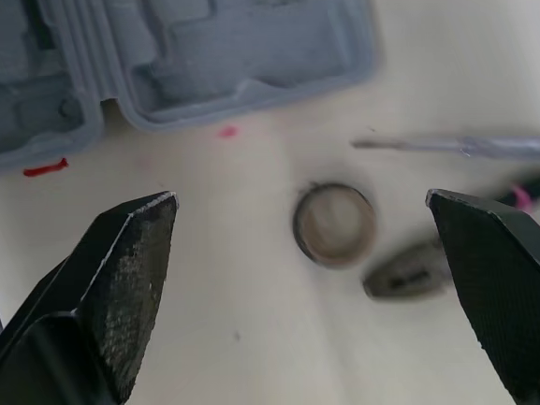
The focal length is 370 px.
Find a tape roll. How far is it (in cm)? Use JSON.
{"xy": [334, 224], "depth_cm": 17.8}
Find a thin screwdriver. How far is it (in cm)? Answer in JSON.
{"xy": [474, 146], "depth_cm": 18.9}
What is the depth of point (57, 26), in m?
0.146
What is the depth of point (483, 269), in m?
0.076
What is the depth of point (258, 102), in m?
0.157
